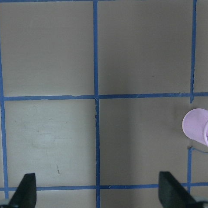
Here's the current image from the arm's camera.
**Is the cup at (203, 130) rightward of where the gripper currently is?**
yes

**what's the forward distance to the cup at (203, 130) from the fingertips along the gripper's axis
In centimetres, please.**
26.2

